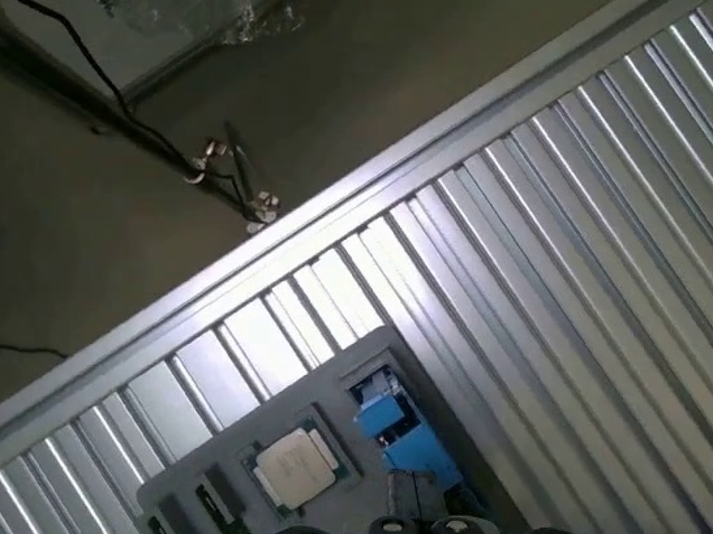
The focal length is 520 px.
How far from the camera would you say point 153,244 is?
121.2 cm

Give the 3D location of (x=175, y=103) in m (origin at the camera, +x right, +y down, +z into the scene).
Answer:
(-0.428, -0.386, 1.237)

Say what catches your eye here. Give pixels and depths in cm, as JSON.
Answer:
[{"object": "CPU chip", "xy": [296, 466], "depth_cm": 32.0}, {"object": "floor", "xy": [87, 228], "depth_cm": 122.4}, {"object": "fixture", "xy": [176, 505], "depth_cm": 32.9}]

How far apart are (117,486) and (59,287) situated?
1.018m

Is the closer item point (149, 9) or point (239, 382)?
point (239, 382)

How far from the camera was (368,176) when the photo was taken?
1.177 feet

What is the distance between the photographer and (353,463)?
33.1cm

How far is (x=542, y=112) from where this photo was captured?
35.9 centimetres

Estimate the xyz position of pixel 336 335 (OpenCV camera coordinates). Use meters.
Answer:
(-0.013, 0.047, 0.350)

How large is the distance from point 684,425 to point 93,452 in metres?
0.404

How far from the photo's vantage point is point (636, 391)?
1.107ft

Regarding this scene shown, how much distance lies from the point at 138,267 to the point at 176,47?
0.495 meters

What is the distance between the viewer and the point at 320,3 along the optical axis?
1.242m

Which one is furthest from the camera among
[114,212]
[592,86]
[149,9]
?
[114,212]

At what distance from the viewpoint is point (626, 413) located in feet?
1.106

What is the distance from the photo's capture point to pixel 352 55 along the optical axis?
4.028ft

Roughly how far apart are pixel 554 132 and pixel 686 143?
9.3 cm

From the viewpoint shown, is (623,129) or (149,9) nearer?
(623,129)
